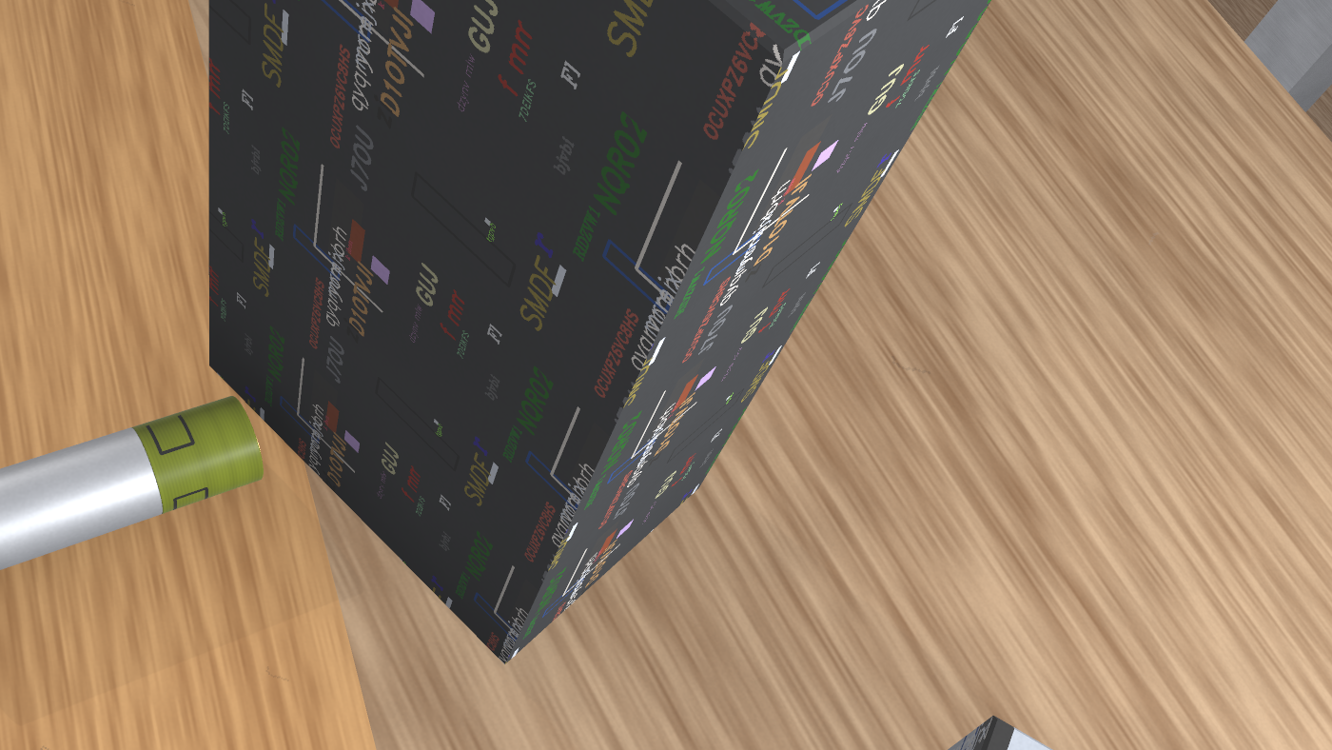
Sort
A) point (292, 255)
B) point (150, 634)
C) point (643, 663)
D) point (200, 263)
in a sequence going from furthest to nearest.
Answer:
point (200, 263)
point (643, 663)
point (150, 634)
point (292, 255)

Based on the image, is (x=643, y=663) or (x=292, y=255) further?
(x=643, y=663)

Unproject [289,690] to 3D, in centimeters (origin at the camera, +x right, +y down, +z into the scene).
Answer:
(-7.3, 6.1, 28.1)

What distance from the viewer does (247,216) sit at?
0.847 ft

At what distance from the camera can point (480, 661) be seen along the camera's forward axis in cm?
29.4

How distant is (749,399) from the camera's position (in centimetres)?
29.3

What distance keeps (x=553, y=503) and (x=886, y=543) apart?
0.118m

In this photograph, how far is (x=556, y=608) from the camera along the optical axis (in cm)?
29.3

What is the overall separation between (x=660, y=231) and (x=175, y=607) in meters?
0.154

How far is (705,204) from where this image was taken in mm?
172

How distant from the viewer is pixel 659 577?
1.032 feet

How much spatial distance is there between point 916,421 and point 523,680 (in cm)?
12.1

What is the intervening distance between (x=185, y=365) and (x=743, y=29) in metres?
0.198

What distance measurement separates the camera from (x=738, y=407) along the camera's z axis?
0.290m

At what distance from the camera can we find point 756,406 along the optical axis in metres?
0.345

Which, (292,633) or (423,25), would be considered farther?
(292,633)

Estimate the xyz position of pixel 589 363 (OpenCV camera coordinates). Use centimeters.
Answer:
(-1.1, -0.2, 20.9)

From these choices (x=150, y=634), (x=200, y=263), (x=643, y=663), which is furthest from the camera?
(x=200, y=263)

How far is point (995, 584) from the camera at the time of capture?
1.103 ft

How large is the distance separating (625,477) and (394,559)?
2.93 inches

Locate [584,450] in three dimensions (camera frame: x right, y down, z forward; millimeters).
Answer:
(-13, 12, 224)

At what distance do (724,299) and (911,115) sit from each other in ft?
0.136

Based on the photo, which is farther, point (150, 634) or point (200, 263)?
point (200, 263)
